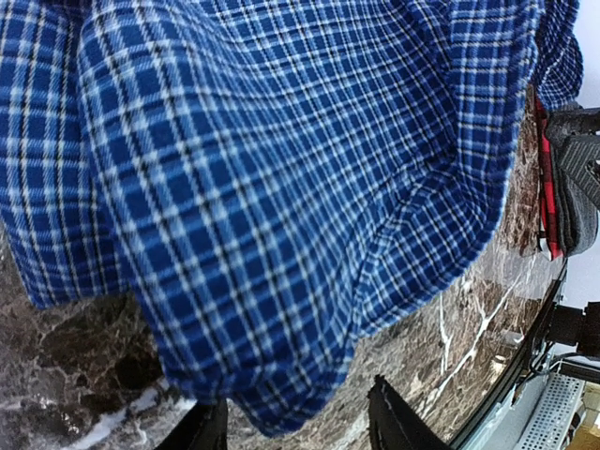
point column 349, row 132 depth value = 9 cm
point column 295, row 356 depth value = 6 cm
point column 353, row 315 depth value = 8 cm
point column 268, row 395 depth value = 6 cm
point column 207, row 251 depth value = 5 cm
